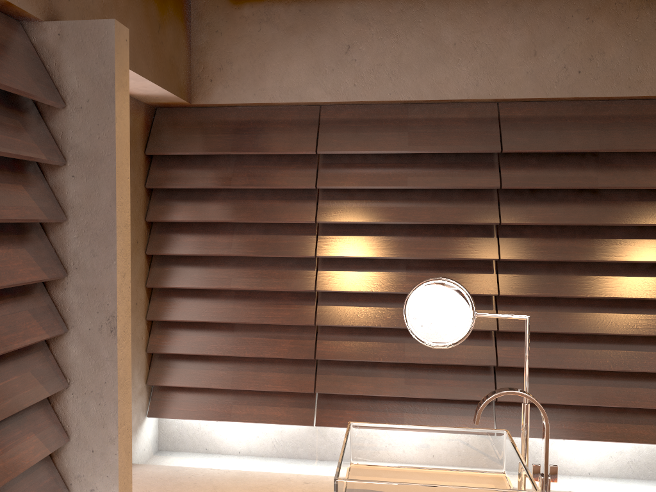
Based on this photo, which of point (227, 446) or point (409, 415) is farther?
point (227, 446)

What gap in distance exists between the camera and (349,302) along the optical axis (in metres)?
3.17

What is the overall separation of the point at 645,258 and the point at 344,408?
5.82ft

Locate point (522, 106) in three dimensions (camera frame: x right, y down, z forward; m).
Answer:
(1.06, -0.76, 3.09)

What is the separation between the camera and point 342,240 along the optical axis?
314 cm

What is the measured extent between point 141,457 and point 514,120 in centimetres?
279

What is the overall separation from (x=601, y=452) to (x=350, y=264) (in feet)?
5.71

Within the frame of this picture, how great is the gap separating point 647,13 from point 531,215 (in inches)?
46.9

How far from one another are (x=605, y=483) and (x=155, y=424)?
8.43 feet

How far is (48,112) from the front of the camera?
192cm

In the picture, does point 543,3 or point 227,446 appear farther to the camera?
point 227,446

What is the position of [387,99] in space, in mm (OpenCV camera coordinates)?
(328, -802, 3112)

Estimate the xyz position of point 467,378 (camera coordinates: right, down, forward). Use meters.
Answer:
(0.76, 0.72, 3.10)

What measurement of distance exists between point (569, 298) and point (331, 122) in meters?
1.61

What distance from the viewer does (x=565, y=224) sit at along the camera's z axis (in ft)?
9.70

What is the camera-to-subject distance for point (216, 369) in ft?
10.7

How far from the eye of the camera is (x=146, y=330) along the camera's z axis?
3281mm

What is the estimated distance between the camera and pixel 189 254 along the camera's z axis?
322 cm

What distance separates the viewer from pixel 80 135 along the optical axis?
1907 millimetres

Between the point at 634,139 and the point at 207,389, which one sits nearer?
the point at 634,139

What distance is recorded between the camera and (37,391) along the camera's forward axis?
179 centimetres
